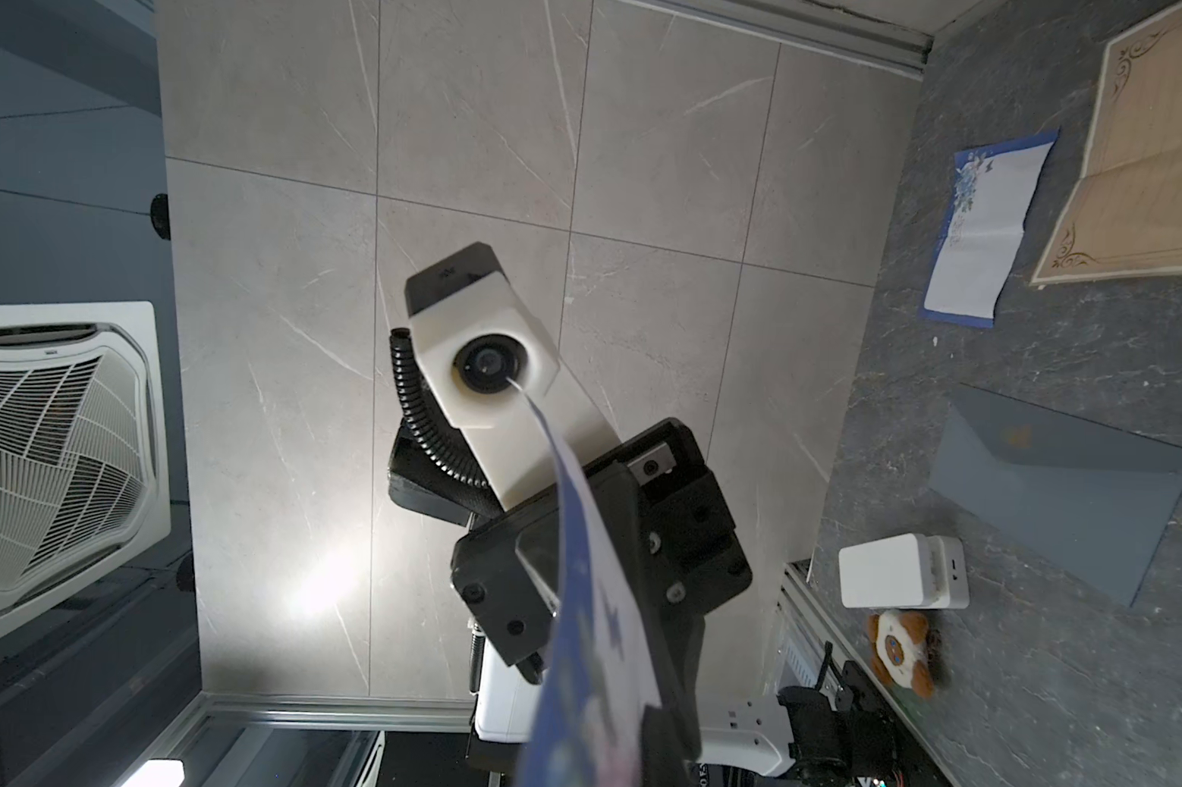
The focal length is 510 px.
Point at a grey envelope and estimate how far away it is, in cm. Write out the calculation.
Pixel: (1071, 484)
Opposite edges: (942, 435), (1163, 529)
Size in pixels = √((1163 - 942)² + (529 - 435)²) = 240 px
Real size ≈ 20.4 cm
Distance = focal length · real size / size in pixels = 510 · 20.4 / 240 = 43.4 cm
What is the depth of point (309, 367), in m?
0.697
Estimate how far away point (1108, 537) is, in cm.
37.9
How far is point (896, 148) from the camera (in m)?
0.726
